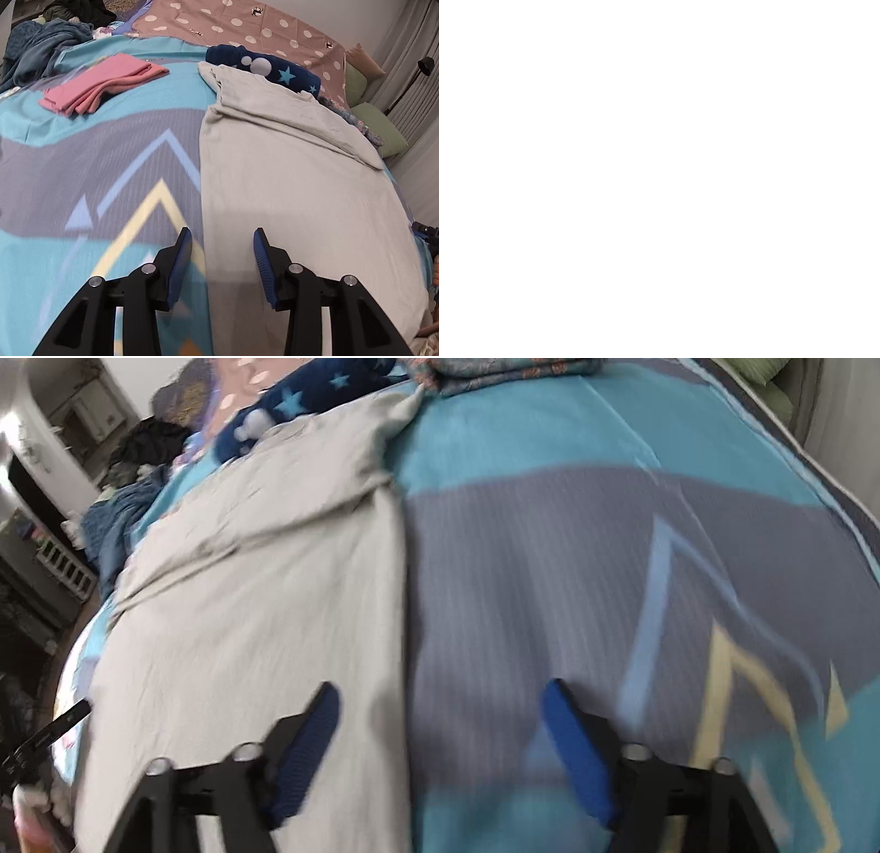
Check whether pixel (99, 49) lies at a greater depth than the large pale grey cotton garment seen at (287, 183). yes
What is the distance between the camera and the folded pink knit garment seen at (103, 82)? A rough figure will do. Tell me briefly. 0.26m, roughly.
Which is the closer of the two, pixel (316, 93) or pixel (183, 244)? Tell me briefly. Pixel (183, 244), it seems.
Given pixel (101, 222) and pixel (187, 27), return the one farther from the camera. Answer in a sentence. It's pixel (187, 27).
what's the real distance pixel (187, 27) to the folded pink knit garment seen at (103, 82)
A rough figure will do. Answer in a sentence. I get 0.78m.
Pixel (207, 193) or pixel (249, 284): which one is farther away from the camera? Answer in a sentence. Pixel (207, 193) is the farther one.
